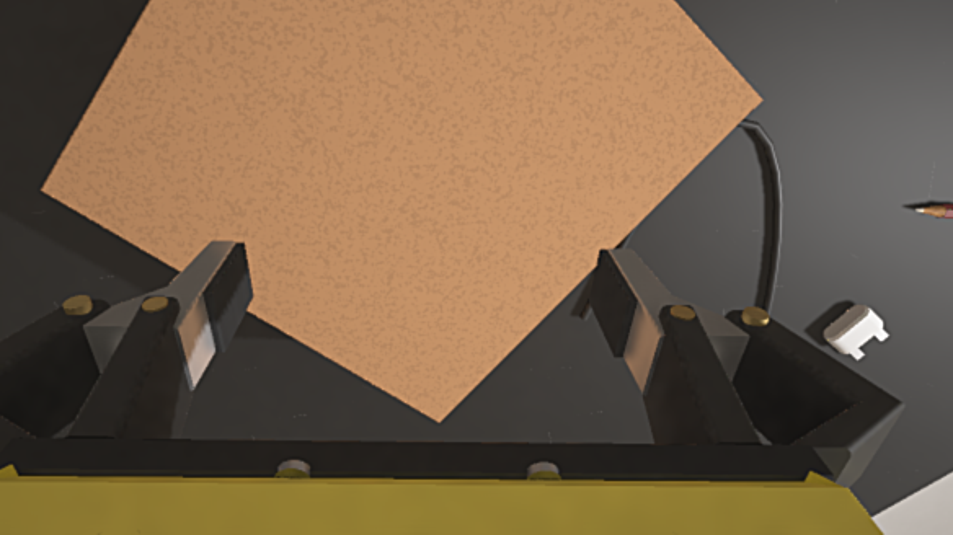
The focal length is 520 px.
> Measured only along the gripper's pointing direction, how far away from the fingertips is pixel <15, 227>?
17.5cm
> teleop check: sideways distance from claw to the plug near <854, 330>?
32.2cm to the right
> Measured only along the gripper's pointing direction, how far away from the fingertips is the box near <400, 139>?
11.5cm
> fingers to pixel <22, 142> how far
29.9cm
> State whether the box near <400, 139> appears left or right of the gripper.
left
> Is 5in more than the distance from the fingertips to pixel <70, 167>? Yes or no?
no
